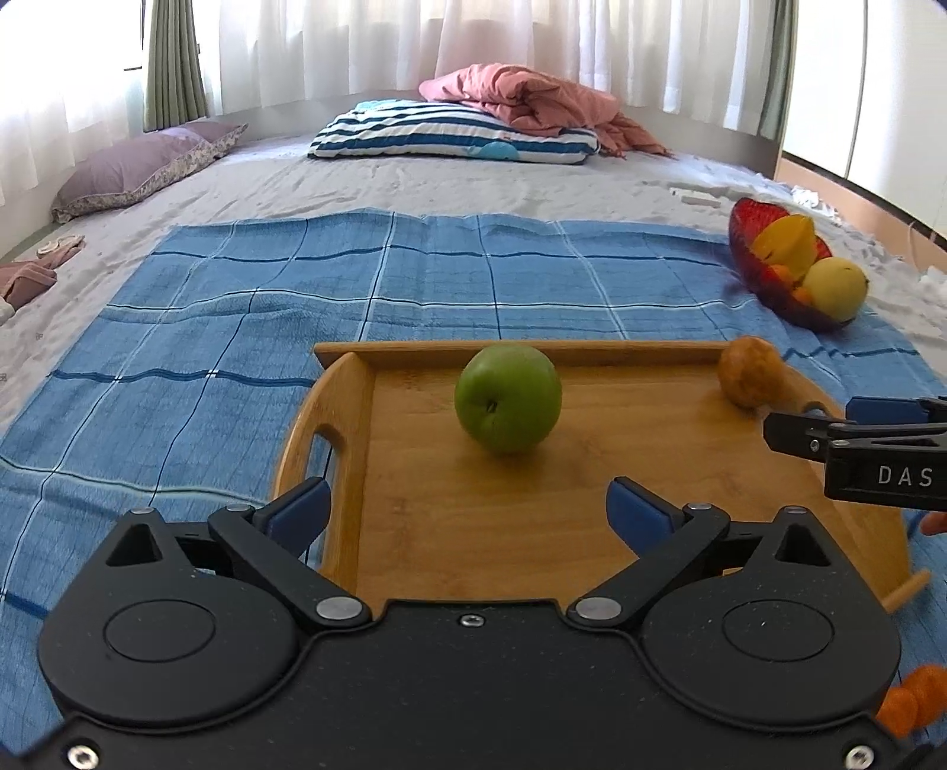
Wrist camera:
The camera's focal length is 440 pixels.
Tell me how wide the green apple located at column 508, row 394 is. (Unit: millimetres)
56 millimetres

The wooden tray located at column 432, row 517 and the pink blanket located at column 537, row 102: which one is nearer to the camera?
the wooden tray

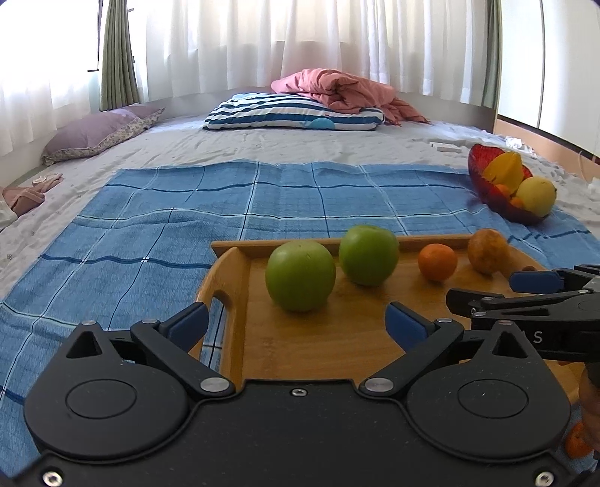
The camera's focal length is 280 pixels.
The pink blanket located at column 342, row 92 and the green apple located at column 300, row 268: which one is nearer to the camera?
the green apple

